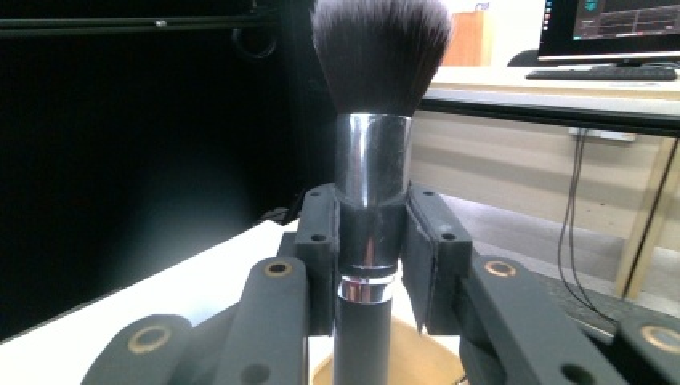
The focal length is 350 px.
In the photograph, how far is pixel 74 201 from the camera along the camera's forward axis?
101.5 cm

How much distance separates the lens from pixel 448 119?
1439 millimetres

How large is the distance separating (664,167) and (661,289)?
48.2cm

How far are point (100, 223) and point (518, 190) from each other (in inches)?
57.71

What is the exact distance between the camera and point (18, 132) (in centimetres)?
89.2

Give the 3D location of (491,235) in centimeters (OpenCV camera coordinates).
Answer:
(66.2, 18.8, 151.4)

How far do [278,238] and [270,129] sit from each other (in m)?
1.06

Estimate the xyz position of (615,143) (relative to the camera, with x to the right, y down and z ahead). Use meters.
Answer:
(0.871, -0.153, 1.093)

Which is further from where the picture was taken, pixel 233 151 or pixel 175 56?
pixel 233 151

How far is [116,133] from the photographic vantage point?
105.9cm

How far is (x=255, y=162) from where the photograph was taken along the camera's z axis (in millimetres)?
1480

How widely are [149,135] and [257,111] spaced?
440 millimetres

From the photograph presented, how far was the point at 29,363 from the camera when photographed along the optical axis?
0.34 m

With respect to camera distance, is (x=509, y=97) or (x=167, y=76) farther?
(x=167, y=76)

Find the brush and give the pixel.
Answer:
(372, 199)

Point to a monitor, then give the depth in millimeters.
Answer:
(613, 28), 1264 millimeters

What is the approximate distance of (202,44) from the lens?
1204 millimetres

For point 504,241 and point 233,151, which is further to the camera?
point 504,241

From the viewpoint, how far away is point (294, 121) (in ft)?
4.90
